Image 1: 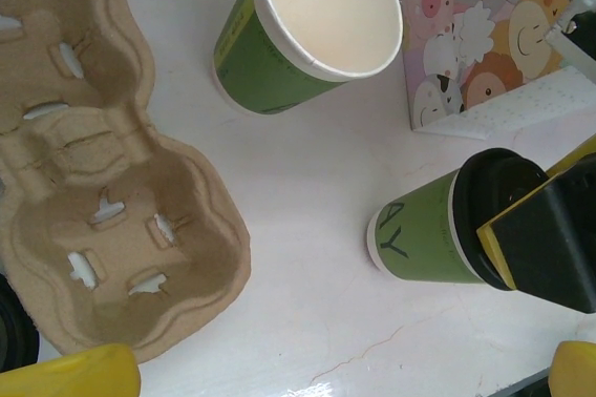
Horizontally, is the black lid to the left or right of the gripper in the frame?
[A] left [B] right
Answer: A
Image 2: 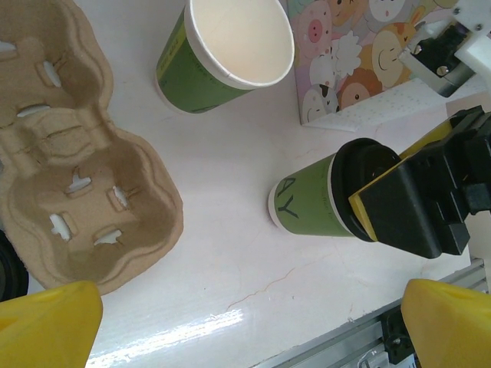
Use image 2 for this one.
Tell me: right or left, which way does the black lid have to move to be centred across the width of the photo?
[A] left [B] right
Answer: B
